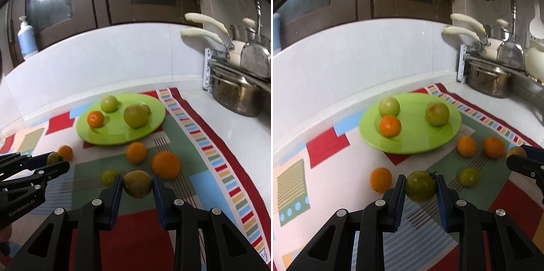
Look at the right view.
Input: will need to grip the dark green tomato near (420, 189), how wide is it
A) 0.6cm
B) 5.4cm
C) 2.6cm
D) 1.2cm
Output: C
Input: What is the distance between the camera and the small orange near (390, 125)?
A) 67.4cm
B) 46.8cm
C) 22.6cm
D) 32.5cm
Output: C
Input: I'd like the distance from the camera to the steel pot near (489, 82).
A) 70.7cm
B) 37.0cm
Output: B
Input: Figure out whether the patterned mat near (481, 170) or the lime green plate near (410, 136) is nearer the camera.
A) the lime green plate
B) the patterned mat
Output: B
